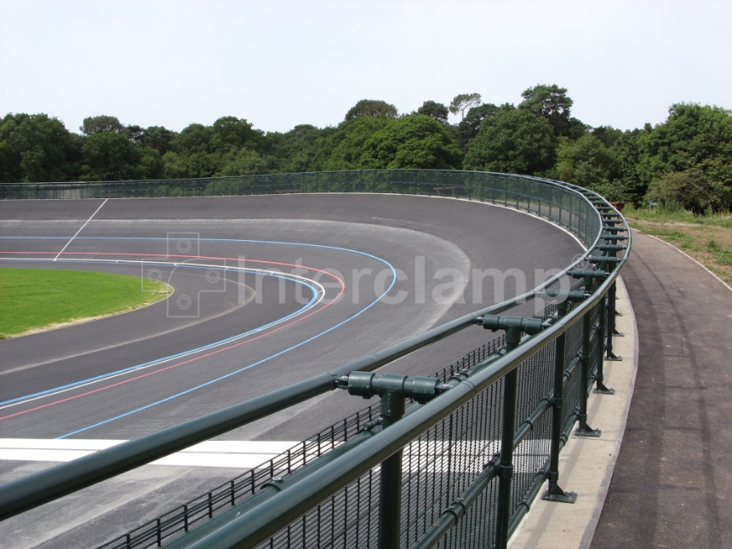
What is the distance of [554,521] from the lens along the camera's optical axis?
435 cm

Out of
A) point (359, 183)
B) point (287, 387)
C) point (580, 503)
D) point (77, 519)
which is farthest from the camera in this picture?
point (359, 183)

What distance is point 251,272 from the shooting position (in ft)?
112

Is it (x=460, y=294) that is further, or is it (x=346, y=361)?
(x=460, y=294)

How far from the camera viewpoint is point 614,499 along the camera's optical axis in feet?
15.8

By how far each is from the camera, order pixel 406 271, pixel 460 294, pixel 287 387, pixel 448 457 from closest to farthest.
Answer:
1. pixel 287 387
2. pixel 448 457
3. pixel 460 294
4. pixel 406 271

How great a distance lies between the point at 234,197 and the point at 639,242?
107 ft

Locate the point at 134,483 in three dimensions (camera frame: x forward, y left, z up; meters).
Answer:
(8.41, 3.10, -2.80)

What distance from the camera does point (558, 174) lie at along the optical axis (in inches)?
2623

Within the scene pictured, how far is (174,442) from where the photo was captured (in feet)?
4.81

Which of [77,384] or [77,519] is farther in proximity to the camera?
[77,384]

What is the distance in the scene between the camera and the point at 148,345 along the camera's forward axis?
19.0 m

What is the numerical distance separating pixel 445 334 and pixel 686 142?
216 ft

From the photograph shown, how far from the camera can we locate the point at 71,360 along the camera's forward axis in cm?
1738

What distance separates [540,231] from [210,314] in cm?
1329

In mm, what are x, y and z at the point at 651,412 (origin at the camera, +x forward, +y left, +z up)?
(6828, -3105, -1499)

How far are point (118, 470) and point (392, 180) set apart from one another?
40.2 metres

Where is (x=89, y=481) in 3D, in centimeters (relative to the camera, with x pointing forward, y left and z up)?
(125, 55, -41)

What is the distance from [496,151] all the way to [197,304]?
170ft

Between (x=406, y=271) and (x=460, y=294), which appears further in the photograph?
(x=406, y=271)

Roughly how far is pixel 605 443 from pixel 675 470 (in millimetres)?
642

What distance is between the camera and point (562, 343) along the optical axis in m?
4.43

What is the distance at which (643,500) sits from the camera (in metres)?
4.82
